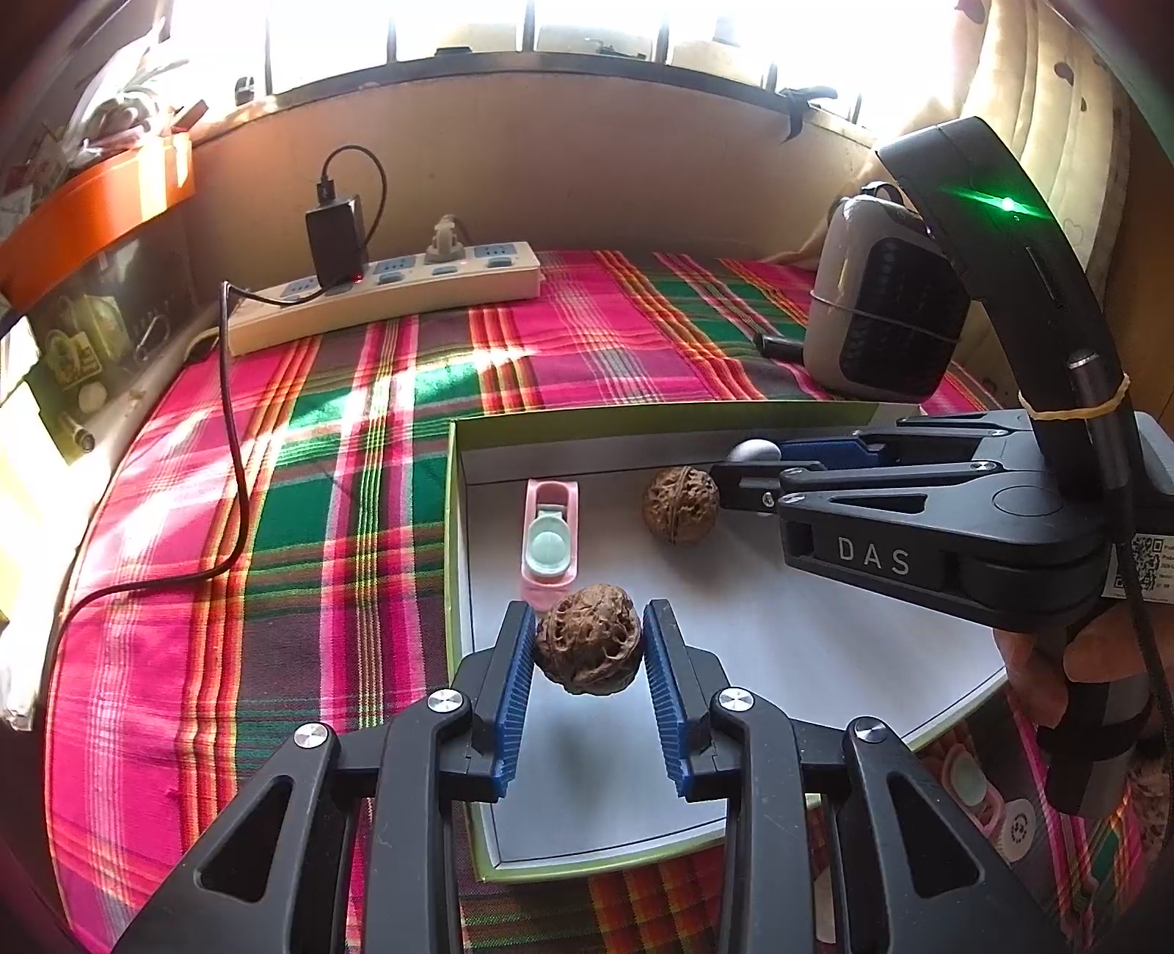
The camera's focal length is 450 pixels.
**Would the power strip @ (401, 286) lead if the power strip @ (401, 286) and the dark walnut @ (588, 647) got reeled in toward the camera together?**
No.

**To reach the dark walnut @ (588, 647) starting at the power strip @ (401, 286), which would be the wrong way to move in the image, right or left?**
Left.

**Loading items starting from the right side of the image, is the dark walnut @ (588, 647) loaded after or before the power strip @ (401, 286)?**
Before.

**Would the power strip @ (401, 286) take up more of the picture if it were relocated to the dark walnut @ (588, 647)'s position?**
Yes.

